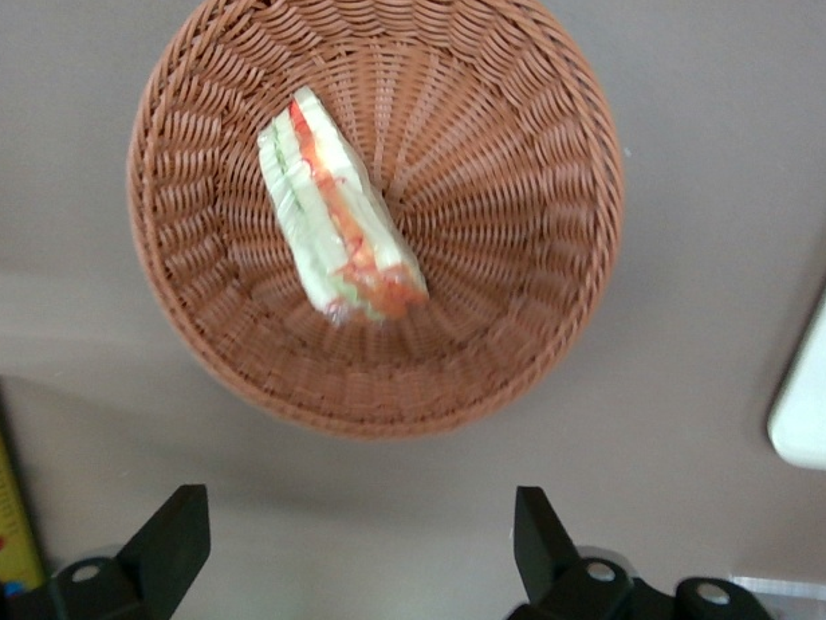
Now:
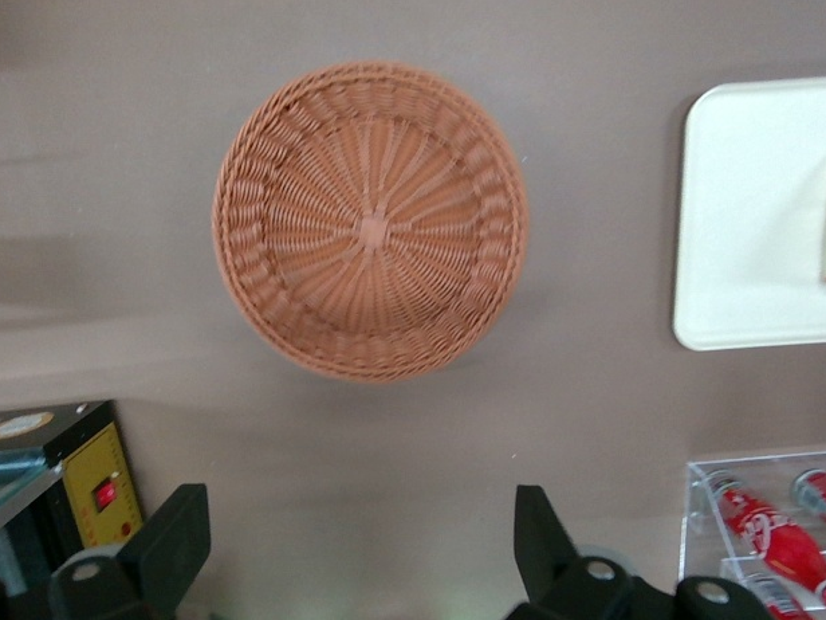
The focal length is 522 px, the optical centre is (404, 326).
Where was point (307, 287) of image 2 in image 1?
[272, 283]
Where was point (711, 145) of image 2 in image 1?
out of view
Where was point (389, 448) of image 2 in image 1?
[354, 498]
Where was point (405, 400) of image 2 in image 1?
[385, 447]
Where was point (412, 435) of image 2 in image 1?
[386, 488]
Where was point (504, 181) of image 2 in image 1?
[595, 190]
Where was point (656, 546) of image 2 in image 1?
out of view
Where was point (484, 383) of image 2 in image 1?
[494, 445]
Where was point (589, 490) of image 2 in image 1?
hidden
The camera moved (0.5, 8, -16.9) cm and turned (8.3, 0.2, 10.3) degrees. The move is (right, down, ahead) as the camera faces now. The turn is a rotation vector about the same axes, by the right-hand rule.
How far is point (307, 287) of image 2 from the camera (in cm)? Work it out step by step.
In image 1: (272, 283)
Lens distortion: small
Without the rotation = (272, 283) rotated by (-8.3, -0.2, -10.3) degrees = (271, 383)
Parallax in y = 383 − 287 = 96 px
Pixels from centre = 383 − 326 = 57 px
Depth = (focal length × move down − pixels from centre × move ahead) ÷ parallax = (522 × 8 − 57 × (-16.9)) ÷ 96 = (4176 − (-963.3)) ÷ 96 = 5139.3 ÷ 96 = 53.5 cm
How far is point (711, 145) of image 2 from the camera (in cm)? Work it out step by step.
In image 1: out of view, so can't triangulate
Depth ≈ 51.4 cm
